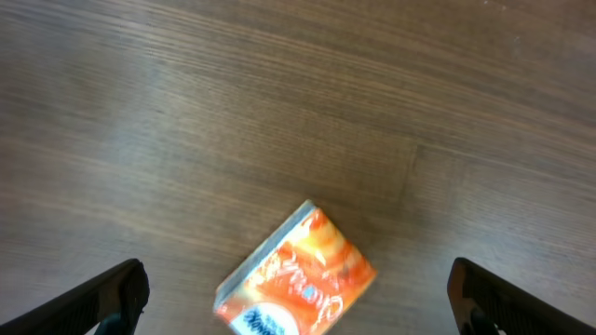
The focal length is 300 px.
Query: What move in the plane normal to the approach direction makes the tool tip face the orange pack head-on?
Result: right by 0.1 cm / down by 4.5 cm
Query: how much do we shift the wrist sideways to center the fingers on the white printed label
Result: left by 1.6 cm
Query: Would the orange pack remain out ahead of the end effector after it moves 6 cm forward?
Result: nope
Query: Please estimate how far the white printed label lies ahead of the gripper tips along its pointing axis.
Result: 2.9 cm
Query: Teleop check: in the wrist view, should I jog up or down to line up with the white printed label, and how far?
Result: down by 6.0 cm
